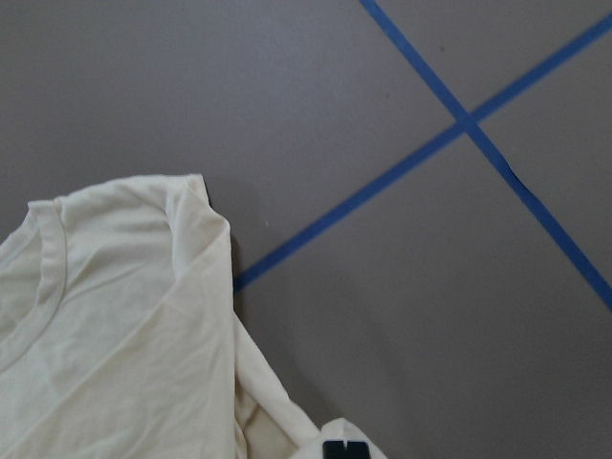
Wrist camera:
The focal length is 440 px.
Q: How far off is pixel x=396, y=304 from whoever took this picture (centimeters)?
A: 30.4
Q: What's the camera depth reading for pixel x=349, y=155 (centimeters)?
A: 32.9
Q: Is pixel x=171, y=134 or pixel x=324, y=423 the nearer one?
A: pixel x=324, y=423
